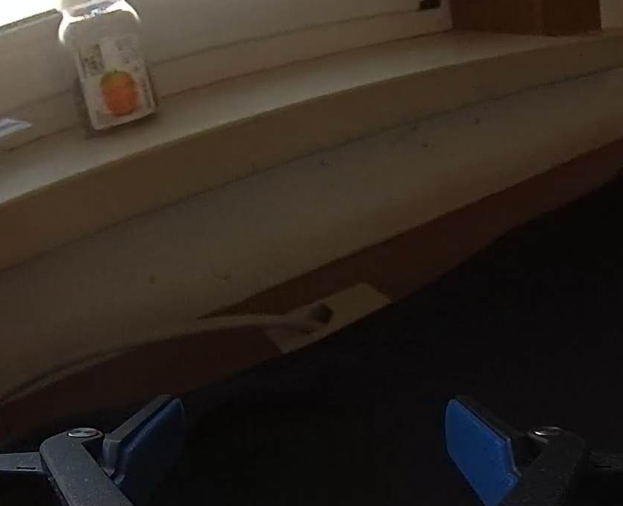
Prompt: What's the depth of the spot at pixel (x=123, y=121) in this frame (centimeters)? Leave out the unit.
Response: 28.9

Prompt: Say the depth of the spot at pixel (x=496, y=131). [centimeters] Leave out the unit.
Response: 40.3

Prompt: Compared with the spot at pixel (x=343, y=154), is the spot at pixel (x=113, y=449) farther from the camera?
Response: No

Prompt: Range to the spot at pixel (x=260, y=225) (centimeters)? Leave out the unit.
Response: 33.1

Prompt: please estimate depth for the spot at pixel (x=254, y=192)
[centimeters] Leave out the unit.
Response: 32.3

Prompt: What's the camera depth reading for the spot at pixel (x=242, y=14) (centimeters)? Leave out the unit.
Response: 38.0

